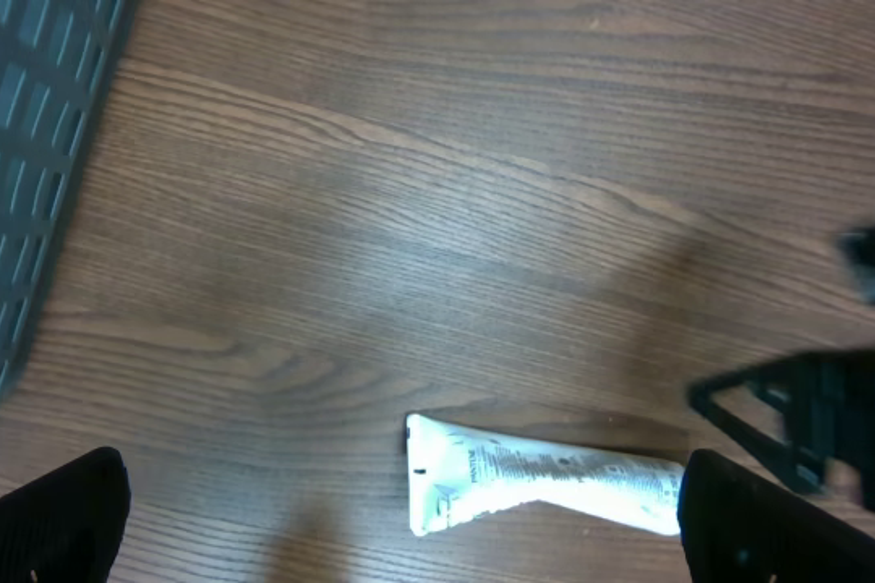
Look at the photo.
If I'm looking through this camera, how far away is the white tube at pixel x=482, y=472? Close to 35.1 cm.
Which direction and how far sideways to align the fingertips with the white tube at pixel x=482, y=472? Roughly 5.8 cm right for the white tube at pixel x=482, y=472.
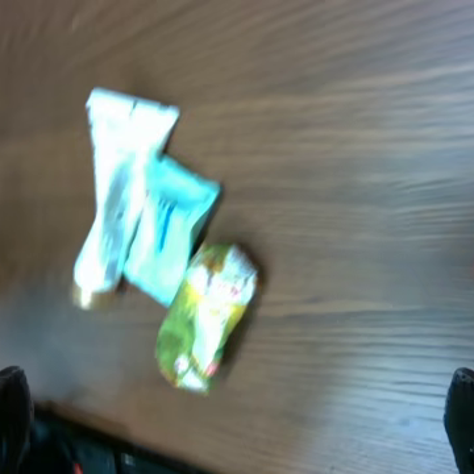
If I'm looking through this camera, how far away is the green sachet at pixel x=216, y=291? Close to 34.1 cm.
Which direction and how far sideways to align the fingertips with the green sachet at pixel x=216, y=291? Roughly 1.8 cm left for the green sachet at pixel x=216, y=291.
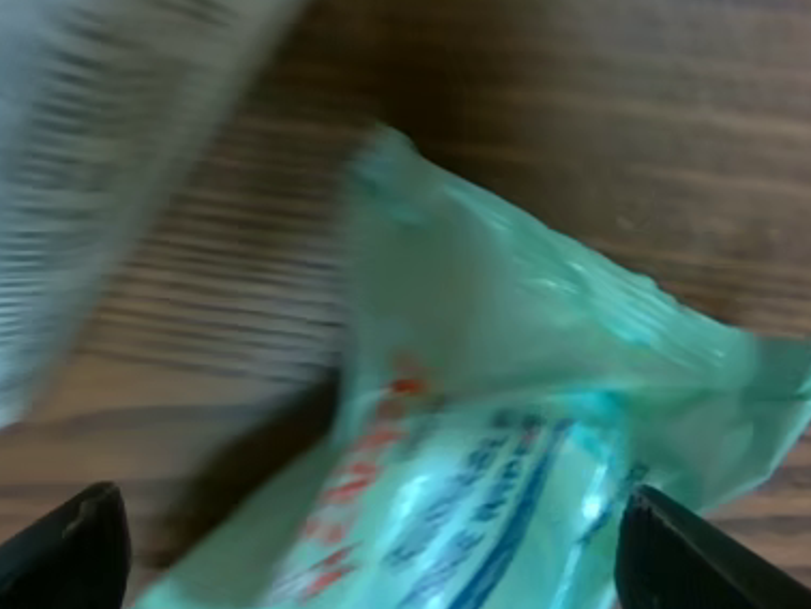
If I'm looking through this camera, how far away is the teal packet at pixel x=543, y=391? Close to 11.0 cm.
Which direction and how far sideways to align the fingertips with the teal packet at pixel x=543, y=391? Roughly 2.8 cm right for the teal packet at pixel x=543, y=391.
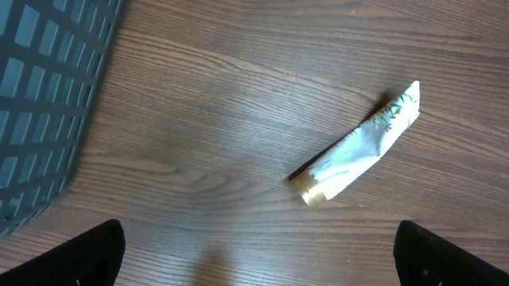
If I'm looking through this camera, how far away is the white tube at pixel x=354, y=154? Close to 33.9 cm.
Which direction and how far sideways to align the fingertips with the white tube at pixel x=354, y=154? Roughly 13.0 cm right for the white tube at pixel x=354, y=154.
